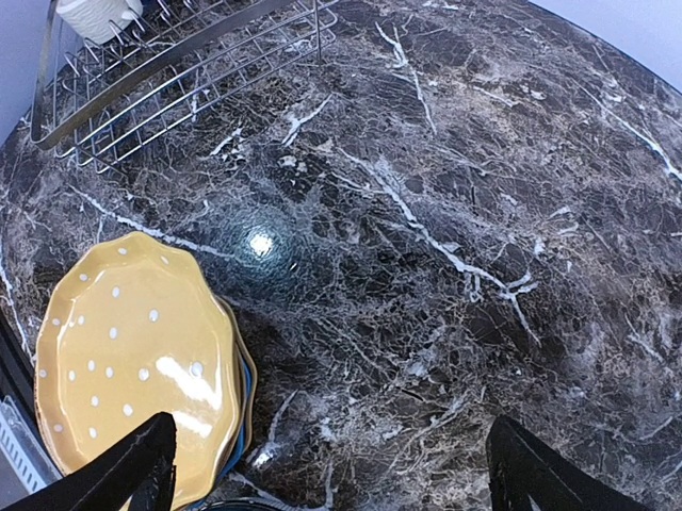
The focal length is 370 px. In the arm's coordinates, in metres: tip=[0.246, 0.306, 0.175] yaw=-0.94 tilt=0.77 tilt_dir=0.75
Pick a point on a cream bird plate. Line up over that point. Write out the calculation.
Cream bird plate: pixel (135, 338)
Where the gripper would land: (358, 399)
Gap right in the picture ≈ -0.146 m
Gap up in the picture ≈ 0.036 m
Picture right, in the arm's axes = (cos(yaw), sin(yaw)) = (cos(-0.94), sin(-0.94)) = (0.590, -0.808)
Picture up, in the arm's axes = (-sin(yaw), cos(yaw)) = (0.808, 0.590)
Move = gap right * picture right + gap up * picture up = -0.146 * (0.590, -0.808) + 0.036 * (0.808, 0.590) = (-0.057, 0.139) m
Target = tip + move = (0.246, 0.306) + (-0.057, 0.139) = (0.189, 0.445) m
Distance to move = sqrt((-0.057)^2 + 0.139^2) = 0.150 m
Lined up to begin with (within 0.02 m)? 0.150 >= 0.02, so no
